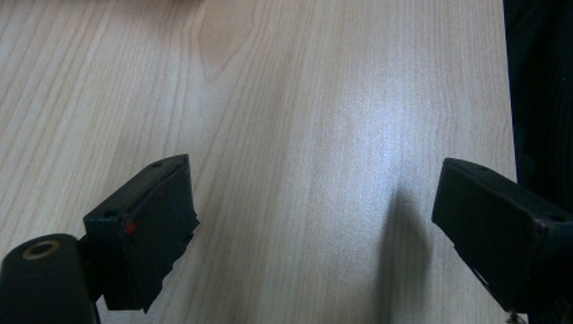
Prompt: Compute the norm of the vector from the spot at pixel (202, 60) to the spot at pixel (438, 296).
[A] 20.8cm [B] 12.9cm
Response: [B] 12.9cm

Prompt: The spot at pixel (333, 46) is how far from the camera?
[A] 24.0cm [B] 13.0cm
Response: [B] 13.0cm

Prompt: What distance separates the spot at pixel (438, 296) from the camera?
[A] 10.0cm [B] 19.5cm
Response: [A] 10.0cm

